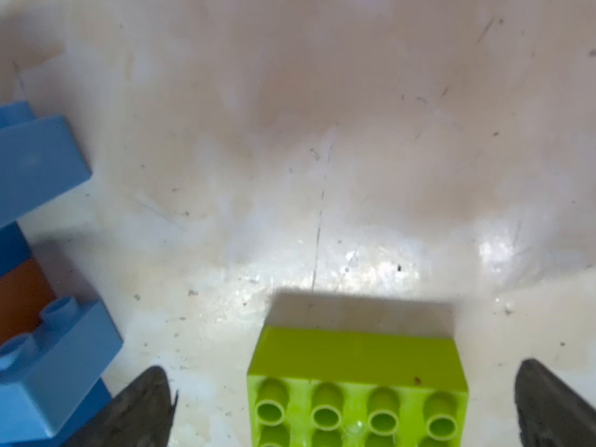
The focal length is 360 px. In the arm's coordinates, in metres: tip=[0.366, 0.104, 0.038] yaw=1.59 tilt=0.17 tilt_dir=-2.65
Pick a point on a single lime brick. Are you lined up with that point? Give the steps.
Single lime brick: pixel (357, 403)
Going straight down, the gripper lands at: (350, 314)
Offset right in the image ≈ 0.004 m
Offset up in the image ≈ -0.015 m
Image right, in the arm's axes = (cos(yaw), sin(yaw)) = (cos(1.59), sin(1.59)) = (-0.019, 1.000)
Image up, in the arm's axes = (-sin(yaw), cos(yaw)) = (-1.000, -0.019)
Move = offset right · image right + offset up · image up = 0.004 · (-0.019, 1.000) + (-0.015) · (-1.000, -0.019) = (0.015, 0.004) m
Goal = tip + move = (0.366, 0.104) + (0.015, 0.004) = (0.381, 0.108) m
Length of the move = √(0.015² + 0.004²) = 0.016 m
Lined up (within 0.02 m)? 0.016 < 0.02, so yes
